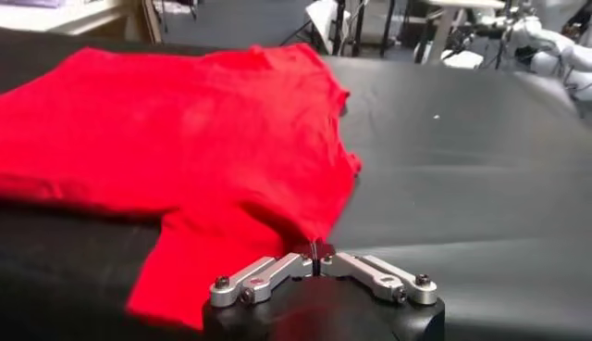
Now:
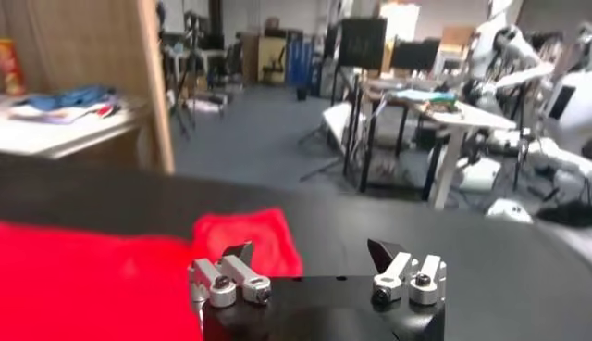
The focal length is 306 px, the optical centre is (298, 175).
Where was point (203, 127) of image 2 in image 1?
[177, 28]
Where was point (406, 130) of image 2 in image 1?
[392, 27]
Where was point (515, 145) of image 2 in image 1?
[502, 23]
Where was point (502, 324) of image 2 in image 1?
[481, 126]
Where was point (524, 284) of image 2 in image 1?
[499, 106]
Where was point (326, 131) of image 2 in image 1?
[310, 31]
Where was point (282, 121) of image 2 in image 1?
[261, 22]
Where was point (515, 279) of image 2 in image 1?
[493, 104]
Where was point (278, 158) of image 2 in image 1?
hidden
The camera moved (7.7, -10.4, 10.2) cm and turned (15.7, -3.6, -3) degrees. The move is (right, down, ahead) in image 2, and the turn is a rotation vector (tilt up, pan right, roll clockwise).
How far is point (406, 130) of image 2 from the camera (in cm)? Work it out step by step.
Match in image 1: (392, 27)
Lens distortion: small
Without the rotation = (392, 27) rotated by (-15.7, 3.6, 3) degrees = (410, 124)
Parallax in y = 124 - 130 = -6 px, too small to triangulate
Depth ≈ 380.9 cm
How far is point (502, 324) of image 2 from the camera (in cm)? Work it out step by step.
Match in image 1: (481, 126)
Lens distortion: small
Without the rotation = (481, 126) rotated by (-15.7, 3.6, 3) degrees = (508, 221)
Parallax in y = 221 - 324 = -103 px
Pixels from centre = 221 - 175 = 46 px
Depth = (focal length × move down - pixels from centre × move ahead) / parallax = (306 × (-10.4) - 46 × 10.2) / (-103) = (-3182.4 - 469.2) / (-103) = -3651.6 / (-103) = 35.5 cm
